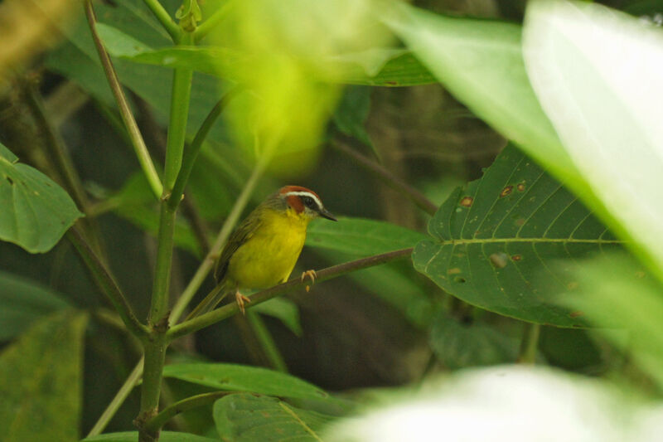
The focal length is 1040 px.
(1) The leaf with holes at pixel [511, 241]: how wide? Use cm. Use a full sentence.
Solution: Measured across, the leaf with holes at pixel [511, 241] comes to 9.4 centimeters.
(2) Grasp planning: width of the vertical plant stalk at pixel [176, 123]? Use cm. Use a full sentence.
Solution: The real-world width of the vertical plant stalk at pixel [176, 123] is close to 1.0 centimeters.
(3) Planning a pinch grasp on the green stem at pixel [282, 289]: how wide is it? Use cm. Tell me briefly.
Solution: The green stem at pixel [282, 289] measures 0.5 centimeters across.
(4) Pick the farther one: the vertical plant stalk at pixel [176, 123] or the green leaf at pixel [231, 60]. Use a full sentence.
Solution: Measured from the camera, the farther of the vertical plant stalk at pixel [176, 123] and the green leaf at pixel [231, 60] is the vertical plant stalk.
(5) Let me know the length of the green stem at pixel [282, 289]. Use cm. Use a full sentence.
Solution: In the real world, the longest dimension of the green stem at pixel [282, 289] is about 14.6 centimeters.
